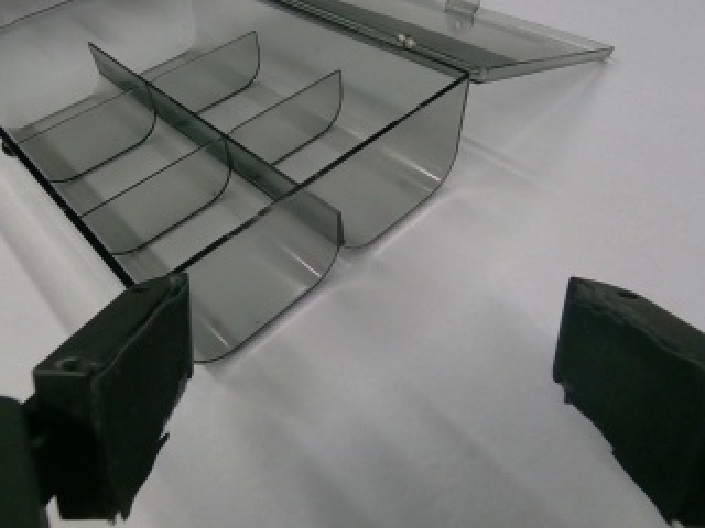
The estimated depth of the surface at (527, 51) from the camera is 0.253 m.
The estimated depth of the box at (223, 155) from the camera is 0.183 m.
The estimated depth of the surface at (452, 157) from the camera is 0.180 m.
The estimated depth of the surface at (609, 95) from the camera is 0.224 m.
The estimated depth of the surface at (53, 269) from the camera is 0.171 m.
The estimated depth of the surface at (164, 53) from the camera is 0.260 m.
